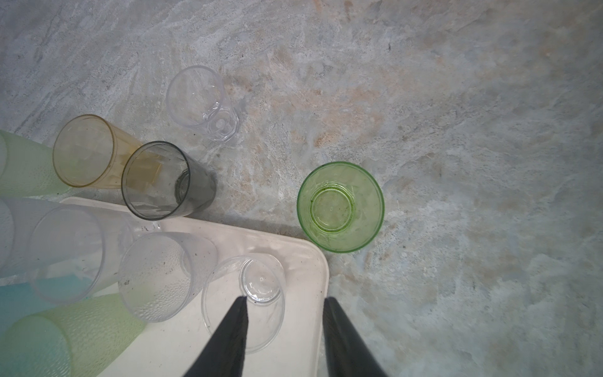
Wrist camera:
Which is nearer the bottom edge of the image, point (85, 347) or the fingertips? Point (85, 347) is nearer the bottom of the image than the fingertips.
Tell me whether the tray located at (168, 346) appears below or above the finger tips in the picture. The tray located at (168, 346) appears below the finger tips in the picture.
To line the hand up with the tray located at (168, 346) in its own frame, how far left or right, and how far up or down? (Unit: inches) The gripper should go 6 inches left and 8 inches down.
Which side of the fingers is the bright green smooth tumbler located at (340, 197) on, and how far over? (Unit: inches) Something like 3 inches right.
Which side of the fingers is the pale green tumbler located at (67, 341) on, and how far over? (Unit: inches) Something like 7 inches left.
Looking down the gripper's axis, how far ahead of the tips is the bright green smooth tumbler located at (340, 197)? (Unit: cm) 16 centimetres along the approach axis.
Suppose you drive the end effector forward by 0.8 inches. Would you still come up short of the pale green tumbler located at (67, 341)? yes
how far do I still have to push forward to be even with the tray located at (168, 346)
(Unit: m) 0.09 metres.
